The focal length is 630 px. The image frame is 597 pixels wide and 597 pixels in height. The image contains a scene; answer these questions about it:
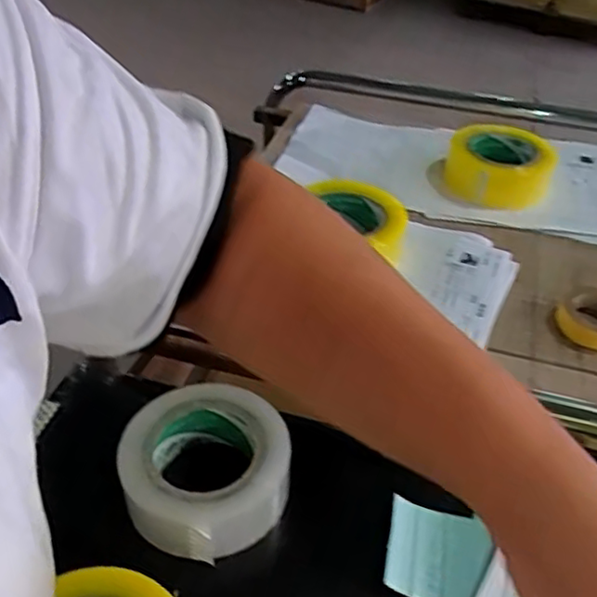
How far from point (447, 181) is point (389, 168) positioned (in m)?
0.081

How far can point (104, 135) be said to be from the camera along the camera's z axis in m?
0.239

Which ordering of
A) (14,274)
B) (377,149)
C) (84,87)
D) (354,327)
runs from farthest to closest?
(377,149) > (354,327) > (84,87) > (14,274)

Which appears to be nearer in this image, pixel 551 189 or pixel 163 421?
pixel 163 421

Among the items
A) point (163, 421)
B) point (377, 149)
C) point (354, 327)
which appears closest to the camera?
point (354, 327)

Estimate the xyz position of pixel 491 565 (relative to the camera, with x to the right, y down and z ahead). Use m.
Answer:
(0.139, 0.193, 0.456)

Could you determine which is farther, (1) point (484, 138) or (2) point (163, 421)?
(1) point (484, 138)

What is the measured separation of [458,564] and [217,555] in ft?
0.601

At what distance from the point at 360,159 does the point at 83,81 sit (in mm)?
672

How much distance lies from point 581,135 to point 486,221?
0.935ft

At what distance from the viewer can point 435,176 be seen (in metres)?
0.850

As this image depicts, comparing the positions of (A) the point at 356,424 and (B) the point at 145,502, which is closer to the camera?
(A) the point at 356,424

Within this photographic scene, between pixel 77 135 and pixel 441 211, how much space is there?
60.8cm

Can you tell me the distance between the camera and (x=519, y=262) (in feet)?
2.332

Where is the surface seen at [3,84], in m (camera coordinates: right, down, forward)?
(-0.093, -0.067, 0.201)

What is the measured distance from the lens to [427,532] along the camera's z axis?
1.644 feet

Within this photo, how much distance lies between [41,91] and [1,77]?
16 millimetres

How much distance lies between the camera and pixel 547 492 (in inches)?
9.72

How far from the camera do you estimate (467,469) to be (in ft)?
0.884

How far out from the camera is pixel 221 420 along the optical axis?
539 mm

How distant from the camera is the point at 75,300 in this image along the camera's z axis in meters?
0.258

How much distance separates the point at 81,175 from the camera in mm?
230

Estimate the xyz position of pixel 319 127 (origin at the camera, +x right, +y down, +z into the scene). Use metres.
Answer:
(0.030, -0.240, 0.892)
